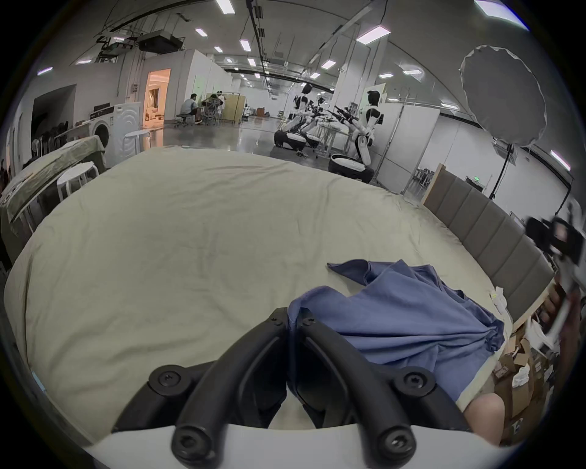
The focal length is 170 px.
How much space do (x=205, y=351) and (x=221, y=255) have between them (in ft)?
0.545

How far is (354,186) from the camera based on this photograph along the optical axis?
862mm

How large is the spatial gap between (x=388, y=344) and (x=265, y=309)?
0.553 feet

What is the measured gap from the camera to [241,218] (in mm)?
385

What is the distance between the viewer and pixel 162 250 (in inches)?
9.93

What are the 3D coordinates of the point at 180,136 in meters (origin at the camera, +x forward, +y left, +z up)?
(3.387, 2.922, 2.573)

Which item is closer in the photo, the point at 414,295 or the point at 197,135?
the point at 414,295

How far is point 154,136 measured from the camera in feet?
10.212

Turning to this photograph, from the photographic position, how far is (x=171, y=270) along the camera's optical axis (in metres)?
0.230

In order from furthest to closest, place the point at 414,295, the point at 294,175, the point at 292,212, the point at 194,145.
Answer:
the point at 194,145 → the point at 294,175 → the point at 292,212 → the point at 414,295

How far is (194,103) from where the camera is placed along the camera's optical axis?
408.1cm

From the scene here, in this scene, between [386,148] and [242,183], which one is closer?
[242,183]

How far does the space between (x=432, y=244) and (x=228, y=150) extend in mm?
1106

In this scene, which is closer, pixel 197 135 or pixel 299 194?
pixel 299 194

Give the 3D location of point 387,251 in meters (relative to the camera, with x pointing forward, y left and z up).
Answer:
(0.437, -0.261, -0.044)

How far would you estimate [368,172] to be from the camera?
243.8 cm

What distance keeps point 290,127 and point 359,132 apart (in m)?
1.809

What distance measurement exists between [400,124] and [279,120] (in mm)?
5623

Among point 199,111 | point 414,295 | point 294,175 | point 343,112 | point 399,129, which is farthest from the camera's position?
point 199,111

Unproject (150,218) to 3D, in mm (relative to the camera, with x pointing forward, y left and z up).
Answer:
(304, 322, 38)

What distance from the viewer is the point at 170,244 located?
10.61 inches

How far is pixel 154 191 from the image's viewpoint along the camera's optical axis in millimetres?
388

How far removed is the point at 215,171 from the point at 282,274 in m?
0.499
